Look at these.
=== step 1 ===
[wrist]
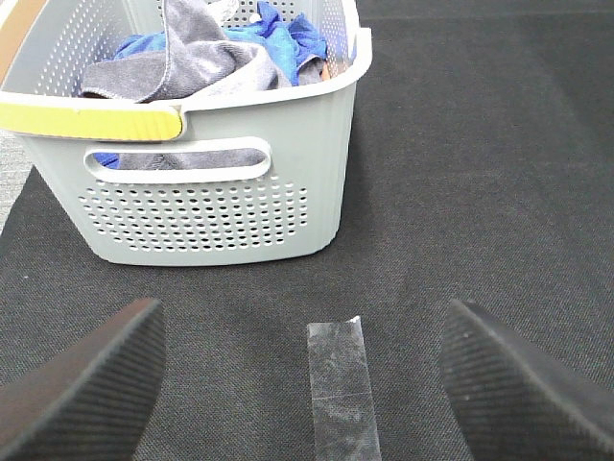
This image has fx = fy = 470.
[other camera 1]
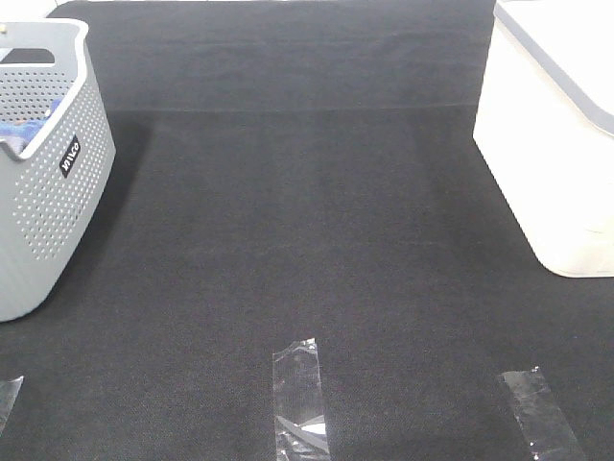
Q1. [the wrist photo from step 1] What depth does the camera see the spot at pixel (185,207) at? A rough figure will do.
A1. ~36 centimeters

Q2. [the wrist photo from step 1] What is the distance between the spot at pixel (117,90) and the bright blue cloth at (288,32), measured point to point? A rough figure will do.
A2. ~26 centimeters

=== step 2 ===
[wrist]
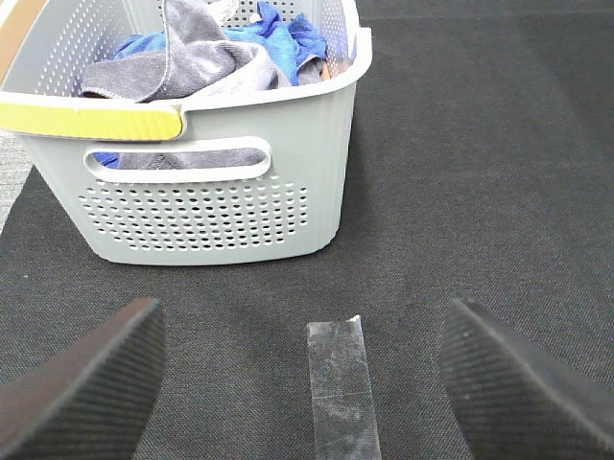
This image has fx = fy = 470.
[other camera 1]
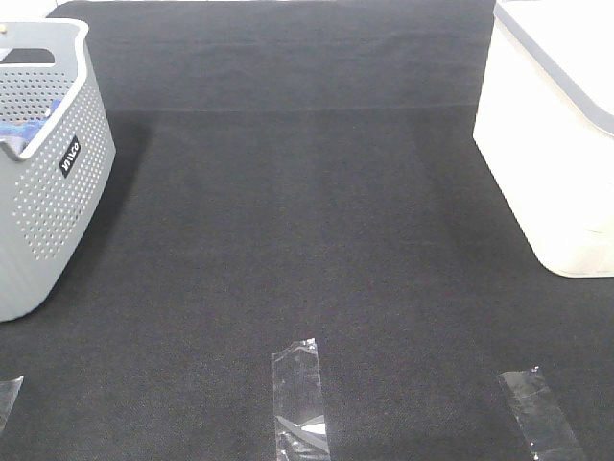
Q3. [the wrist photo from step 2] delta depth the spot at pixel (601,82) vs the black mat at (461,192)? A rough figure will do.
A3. ~12 centimeters

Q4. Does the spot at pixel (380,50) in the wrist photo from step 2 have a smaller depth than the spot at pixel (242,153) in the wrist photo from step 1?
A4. No

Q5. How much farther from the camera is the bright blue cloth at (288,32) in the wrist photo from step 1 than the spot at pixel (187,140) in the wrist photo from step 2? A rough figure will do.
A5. 30 centimeters

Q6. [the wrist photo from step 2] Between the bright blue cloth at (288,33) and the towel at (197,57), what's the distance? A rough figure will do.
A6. ~20 centimeters

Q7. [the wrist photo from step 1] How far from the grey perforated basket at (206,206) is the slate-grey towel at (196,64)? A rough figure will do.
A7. ~15 centimeters

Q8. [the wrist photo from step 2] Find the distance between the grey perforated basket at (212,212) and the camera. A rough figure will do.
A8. ~37 centimeters

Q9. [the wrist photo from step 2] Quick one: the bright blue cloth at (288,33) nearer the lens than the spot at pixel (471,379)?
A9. No

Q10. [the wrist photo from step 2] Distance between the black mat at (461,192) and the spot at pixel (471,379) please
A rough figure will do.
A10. ~40 centimeters

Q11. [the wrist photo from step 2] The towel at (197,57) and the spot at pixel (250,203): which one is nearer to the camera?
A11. The spot at pixel (250,203)

